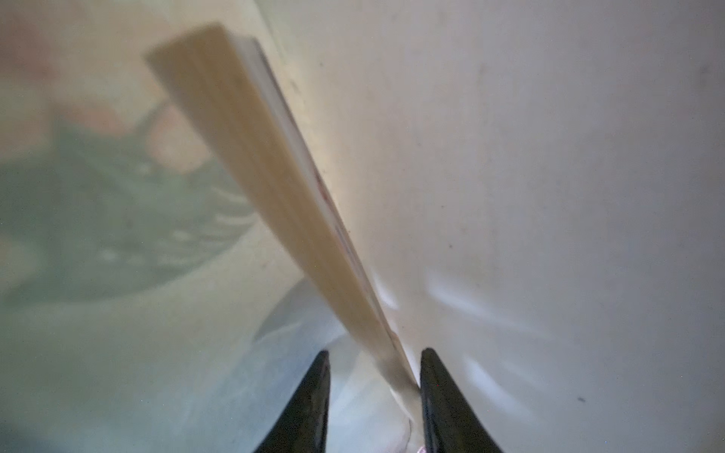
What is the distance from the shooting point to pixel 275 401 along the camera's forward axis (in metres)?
0.21

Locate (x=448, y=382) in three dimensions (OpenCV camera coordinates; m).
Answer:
(0.025, 0.044, 0.075)

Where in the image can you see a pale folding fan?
(274, 187)

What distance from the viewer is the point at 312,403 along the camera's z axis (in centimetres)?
7.7

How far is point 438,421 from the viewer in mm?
63

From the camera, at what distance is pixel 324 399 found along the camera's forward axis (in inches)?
3.55

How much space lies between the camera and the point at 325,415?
91mm

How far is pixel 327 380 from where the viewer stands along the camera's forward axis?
94 millimetres

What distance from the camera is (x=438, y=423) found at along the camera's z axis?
2.47 inches

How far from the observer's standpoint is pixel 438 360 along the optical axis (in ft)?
0.28
